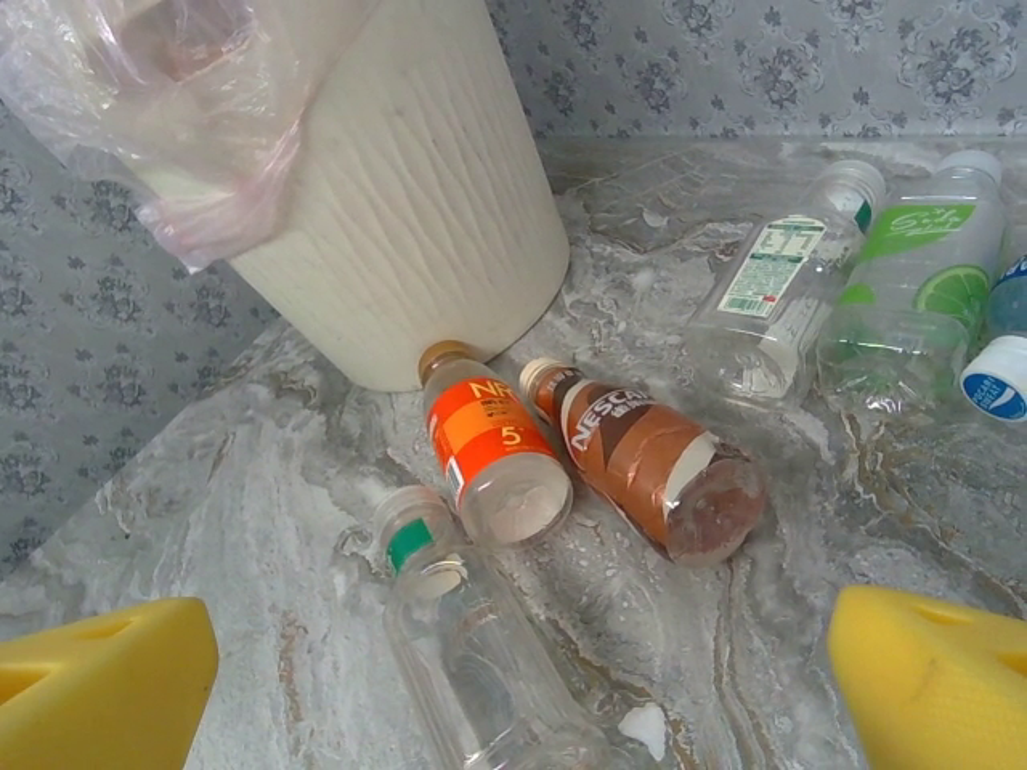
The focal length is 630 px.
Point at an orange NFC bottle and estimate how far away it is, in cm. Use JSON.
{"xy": [511, 488], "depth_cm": 30.5}
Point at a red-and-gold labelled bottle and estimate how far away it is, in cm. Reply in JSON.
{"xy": [690, 490], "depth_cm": 25.2}
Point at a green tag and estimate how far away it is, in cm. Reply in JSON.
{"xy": [907, 228], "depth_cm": 29.8}
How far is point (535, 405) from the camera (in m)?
0.371
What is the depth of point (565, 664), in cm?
28.9
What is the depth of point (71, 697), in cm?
6.6
